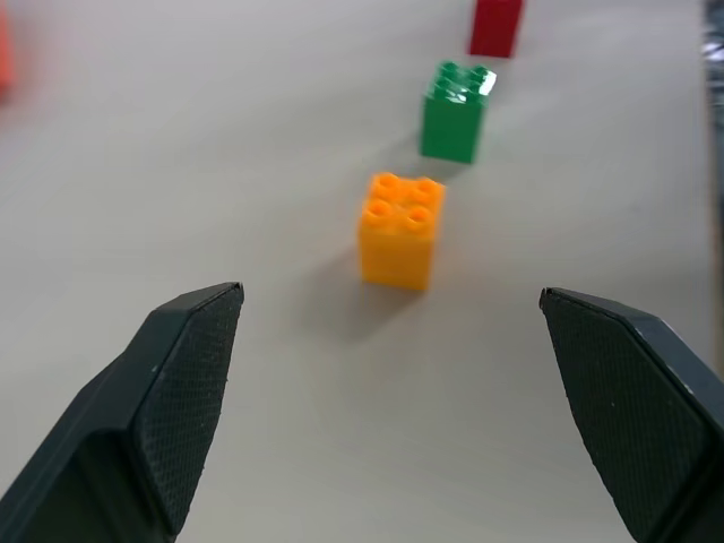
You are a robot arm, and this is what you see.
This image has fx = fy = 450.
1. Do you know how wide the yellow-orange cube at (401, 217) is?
34 mm
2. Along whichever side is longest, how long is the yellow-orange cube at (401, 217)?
48 mm
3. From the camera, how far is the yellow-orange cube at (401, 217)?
189 mm
